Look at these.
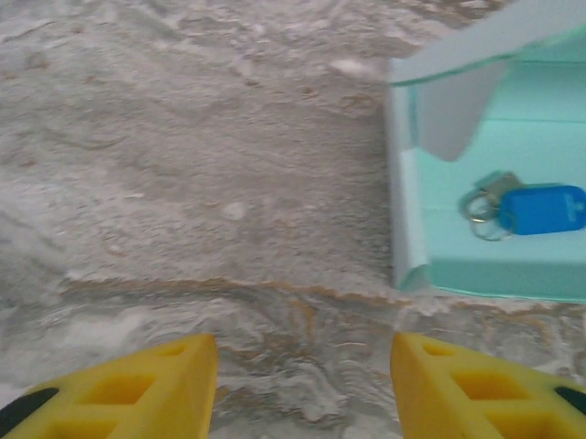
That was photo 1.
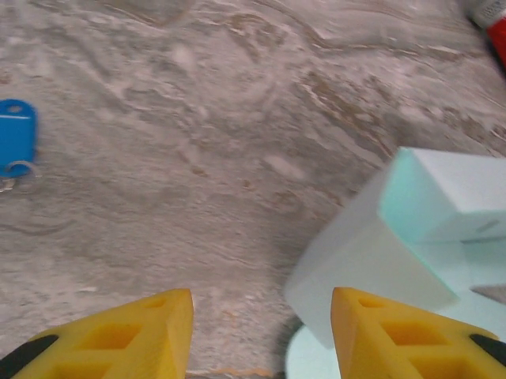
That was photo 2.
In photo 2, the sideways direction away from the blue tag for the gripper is right.
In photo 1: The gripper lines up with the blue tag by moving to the right.
